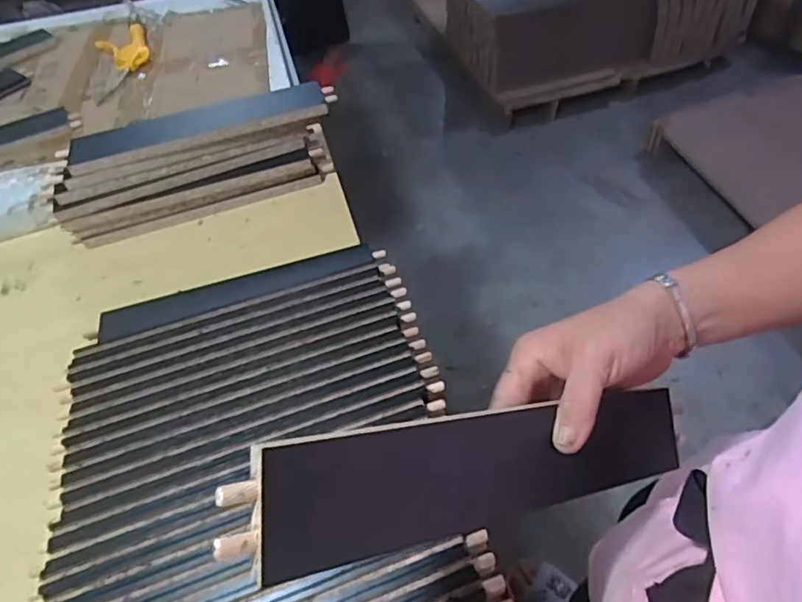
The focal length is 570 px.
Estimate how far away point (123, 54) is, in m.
0.982
